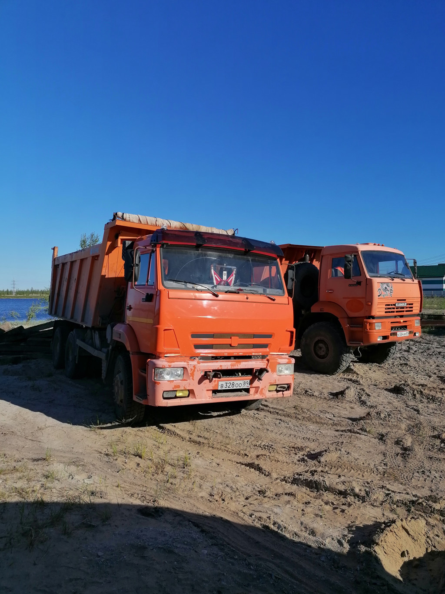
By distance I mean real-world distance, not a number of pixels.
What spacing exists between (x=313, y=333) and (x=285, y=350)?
4229 millimetres

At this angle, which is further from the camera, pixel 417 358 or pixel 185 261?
pixel 417 358

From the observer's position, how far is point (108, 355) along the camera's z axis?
250 inches

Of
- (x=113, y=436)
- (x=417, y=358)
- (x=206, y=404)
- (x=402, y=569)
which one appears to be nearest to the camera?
(x=402, y=569)

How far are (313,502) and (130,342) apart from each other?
9.57 ft

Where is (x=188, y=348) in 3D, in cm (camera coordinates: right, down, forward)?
(-41, 63, 507)

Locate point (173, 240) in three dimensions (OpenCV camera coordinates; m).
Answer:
(-0.62, -0.71, 5.30)

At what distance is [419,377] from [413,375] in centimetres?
19

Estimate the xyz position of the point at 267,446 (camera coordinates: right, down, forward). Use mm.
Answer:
(569, 1875, 5270)

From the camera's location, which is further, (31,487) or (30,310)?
(30,310)

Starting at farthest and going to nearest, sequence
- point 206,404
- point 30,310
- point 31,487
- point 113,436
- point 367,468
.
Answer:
point 30,310, point 206,404, point 113,436, point 367,468, point 31,487

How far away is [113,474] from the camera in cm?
433

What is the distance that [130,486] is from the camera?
13.3ft

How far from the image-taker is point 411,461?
4859 millimetres

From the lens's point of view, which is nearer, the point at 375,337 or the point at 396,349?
the point at 375,337

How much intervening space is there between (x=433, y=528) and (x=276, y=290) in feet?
10.9

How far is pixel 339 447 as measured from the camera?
5230 mm

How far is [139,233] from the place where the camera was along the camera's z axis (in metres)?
7.23

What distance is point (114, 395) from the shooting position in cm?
611

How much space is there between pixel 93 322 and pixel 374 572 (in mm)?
5936

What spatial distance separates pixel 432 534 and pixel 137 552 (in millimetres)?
2341

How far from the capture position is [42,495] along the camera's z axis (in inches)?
145

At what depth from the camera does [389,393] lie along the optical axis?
7938 mm
